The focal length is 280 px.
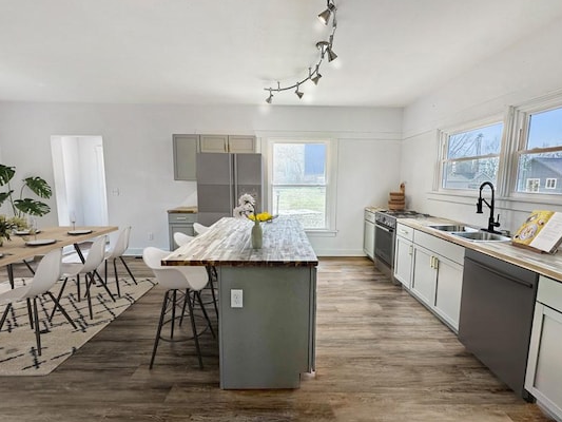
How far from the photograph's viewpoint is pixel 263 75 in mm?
3465

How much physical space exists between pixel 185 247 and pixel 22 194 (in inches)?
193

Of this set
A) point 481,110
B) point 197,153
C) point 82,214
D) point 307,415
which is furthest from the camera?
point 82,214

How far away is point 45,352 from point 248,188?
3.13 m

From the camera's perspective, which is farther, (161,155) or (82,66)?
(161,155)

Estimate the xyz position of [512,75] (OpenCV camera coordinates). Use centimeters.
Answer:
(221, -129, 262)

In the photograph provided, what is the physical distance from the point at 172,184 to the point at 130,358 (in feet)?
11.2

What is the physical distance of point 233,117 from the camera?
5008mm

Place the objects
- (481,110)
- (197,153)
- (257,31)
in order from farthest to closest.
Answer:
(197,153) → (481,110) → (257,31)

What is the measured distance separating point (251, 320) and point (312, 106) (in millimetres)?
4072

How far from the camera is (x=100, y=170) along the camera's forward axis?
633cm

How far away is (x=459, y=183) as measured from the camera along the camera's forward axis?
3602 millimetres

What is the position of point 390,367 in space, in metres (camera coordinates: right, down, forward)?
(0.85, 1.21, 2.14)

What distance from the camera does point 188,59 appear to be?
3064 millimetres

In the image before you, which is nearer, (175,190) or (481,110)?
(481,110)

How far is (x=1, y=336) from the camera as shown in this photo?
2574mm

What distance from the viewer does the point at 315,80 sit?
9.78ft

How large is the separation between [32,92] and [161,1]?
3772 mm

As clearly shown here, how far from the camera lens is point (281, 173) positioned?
513 cm

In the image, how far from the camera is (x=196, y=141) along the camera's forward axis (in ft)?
15.7

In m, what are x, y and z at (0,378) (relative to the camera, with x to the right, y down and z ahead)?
(-2.01, 1.20, 2.04)

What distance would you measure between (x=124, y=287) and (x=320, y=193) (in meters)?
3.42

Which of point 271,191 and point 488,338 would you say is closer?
point 488,338
